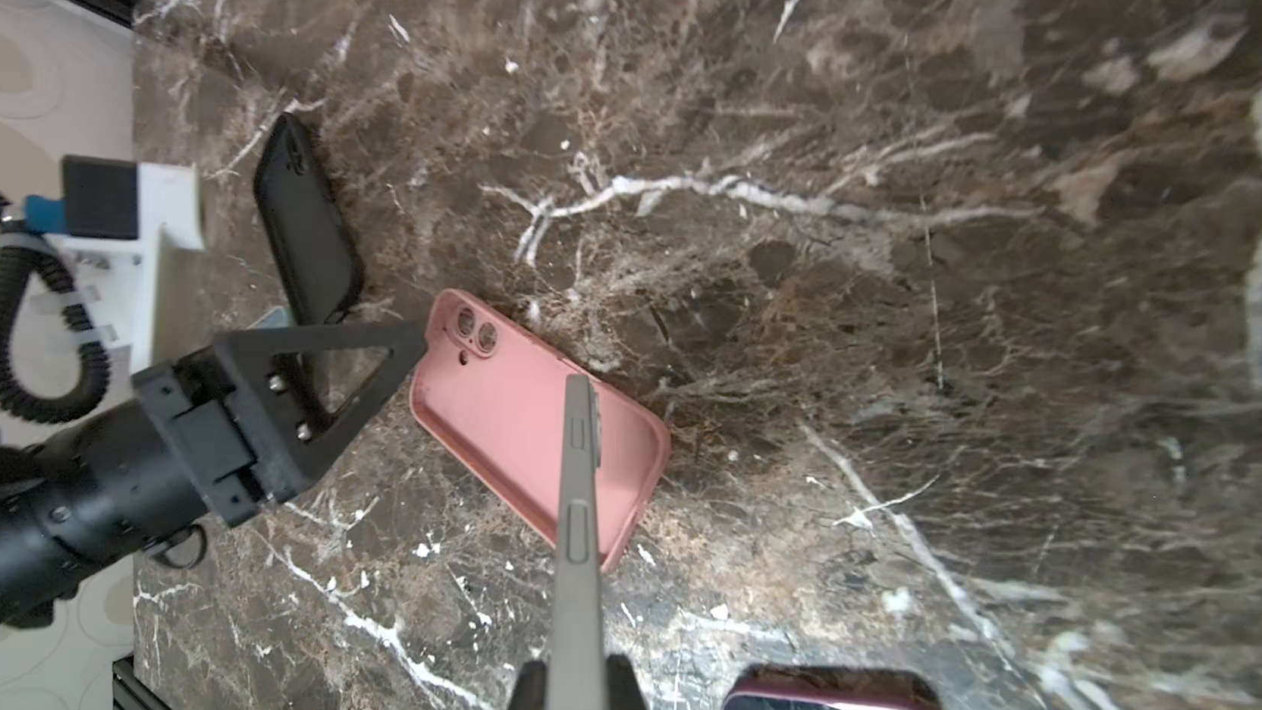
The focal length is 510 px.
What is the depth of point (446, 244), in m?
0.287
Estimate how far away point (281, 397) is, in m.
0.208
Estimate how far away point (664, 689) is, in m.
0.213
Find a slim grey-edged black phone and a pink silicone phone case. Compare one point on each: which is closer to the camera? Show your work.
Slim grey-edged black phone: at (579, 527), depth ≈ 10.6 cm
Pink silicone phone case: at (513, 417), depth ≈ 25.8 cm
Depths: 10.6 < 25.8
Closer to the camera: slim grey-edged black phone
